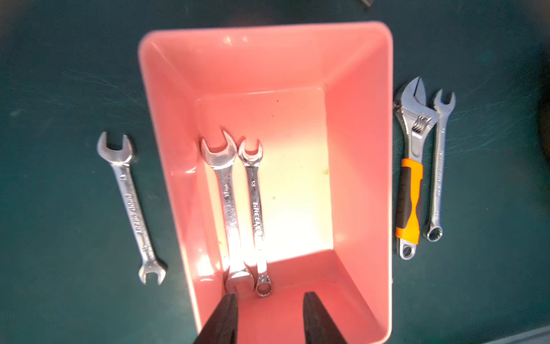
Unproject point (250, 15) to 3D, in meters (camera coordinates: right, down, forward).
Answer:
(-0.022, -0.144, 0.185)

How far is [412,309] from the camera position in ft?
0.924

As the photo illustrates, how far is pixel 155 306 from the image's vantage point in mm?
219

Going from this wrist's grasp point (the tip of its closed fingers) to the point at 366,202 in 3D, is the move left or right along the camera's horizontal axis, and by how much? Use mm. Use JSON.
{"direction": "right", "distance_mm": 82}

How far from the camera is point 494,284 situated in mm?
298

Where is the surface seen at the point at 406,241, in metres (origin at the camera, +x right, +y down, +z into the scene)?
(0.175, 0.079, 0.251)

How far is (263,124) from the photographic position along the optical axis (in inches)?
7.96

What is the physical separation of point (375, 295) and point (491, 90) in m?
0.278

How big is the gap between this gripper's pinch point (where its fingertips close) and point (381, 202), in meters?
0.109

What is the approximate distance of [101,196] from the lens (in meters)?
0.191

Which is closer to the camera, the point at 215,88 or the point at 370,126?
the point at 370,126

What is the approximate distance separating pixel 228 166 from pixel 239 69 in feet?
0.284

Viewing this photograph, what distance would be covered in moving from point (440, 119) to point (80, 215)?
408mm

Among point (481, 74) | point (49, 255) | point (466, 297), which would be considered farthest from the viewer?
point (466, 297)

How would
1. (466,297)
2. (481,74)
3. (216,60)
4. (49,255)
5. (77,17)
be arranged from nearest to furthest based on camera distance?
(216,60), (77,17), (49,255), (481,74), (466,297)

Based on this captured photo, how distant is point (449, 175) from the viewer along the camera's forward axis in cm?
25.1

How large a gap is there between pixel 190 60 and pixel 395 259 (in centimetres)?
31.3

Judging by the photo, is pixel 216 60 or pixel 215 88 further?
pixel 215 88

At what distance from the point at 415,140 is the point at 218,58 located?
0.232 m

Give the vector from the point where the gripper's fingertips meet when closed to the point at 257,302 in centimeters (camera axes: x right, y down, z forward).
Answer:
(-1.8, 8.5, 12.6)

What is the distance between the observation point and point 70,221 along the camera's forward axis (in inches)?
7.50

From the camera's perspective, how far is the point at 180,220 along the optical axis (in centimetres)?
13.0

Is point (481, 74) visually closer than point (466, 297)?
Yes

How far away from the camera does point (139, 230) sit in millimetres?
200

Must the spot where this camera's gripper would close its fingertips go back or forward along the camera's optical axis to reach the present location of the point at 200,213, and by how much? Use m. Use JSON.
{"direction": "forward", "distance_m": 0.077}

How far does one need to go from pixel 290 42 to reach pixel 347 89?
7.0cm

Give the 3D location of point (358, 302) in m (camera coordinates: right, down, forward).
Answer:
(0.089, 0.123, 0.200)
